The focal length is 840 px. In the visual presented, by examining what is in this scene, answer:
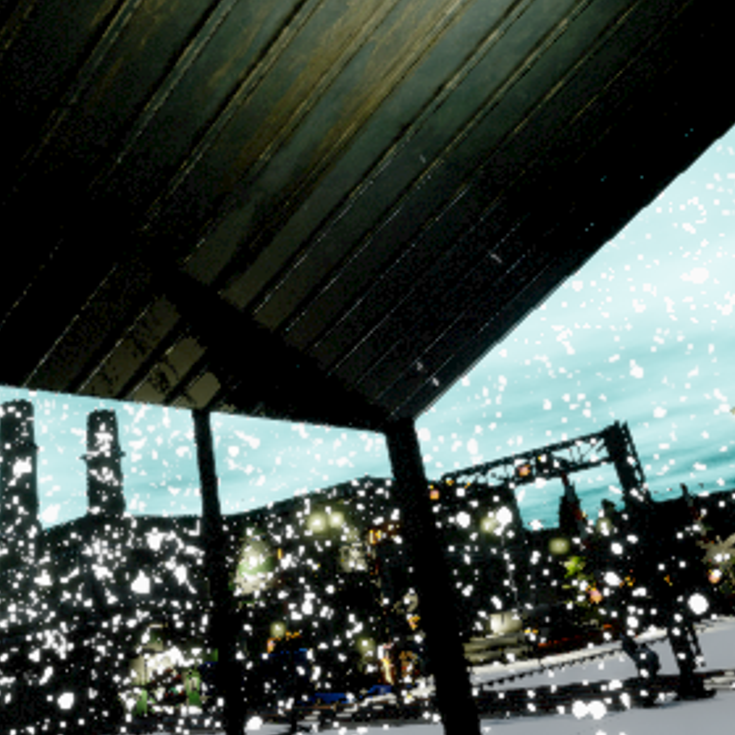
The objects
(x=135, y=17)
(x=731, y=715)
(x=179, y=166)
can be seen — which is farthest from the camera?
(x=731, y=715)

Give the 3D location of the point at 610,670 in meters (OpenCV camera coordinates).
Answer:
(12.68, 15.99, 50.98)

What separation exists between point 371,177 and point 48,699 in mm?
41212

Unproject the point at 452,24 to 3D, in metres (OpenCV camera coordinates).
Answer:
(0.53, -2.23, 5.27)

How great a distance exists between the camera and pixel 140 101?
4524 millimetres

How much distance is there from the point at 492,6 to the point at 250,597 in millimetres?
72044

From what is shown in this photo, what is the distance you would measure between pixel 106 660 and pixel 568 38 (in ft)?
215

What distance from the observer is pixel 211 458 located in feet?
38.4

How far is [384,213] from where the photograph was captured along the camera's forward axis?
6477 millimetres

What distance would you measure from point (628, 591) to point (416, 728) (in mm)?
10883

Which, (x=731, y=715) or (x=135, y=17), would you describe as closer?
(x=135, y=17)

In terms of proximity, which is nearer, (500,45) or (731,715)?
(500,45)

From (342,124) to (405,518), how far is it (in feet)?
16.2

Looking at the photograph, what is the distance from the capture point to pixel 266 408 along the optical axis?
7.92 m

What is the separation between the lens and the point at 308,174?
5.71 meters

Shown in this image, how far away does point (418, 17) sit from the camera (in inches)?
200

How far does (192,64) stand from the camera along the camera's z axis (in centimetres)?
451

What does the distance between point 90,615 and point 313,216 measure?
6624 cm

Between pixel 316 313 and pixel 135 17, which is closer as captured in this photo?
pixel 135 17

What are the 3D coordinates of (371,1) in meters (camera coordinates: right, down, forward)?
(0.01, -2.20, 4.79)

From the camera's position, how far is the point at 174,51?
4.38m

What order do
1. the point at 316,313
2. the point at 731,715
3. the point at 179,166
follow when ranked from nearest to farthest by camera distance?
the point at 179,166, the point at 316,313, the point at 731,715

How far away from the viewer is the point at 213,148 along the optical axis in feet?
16.7
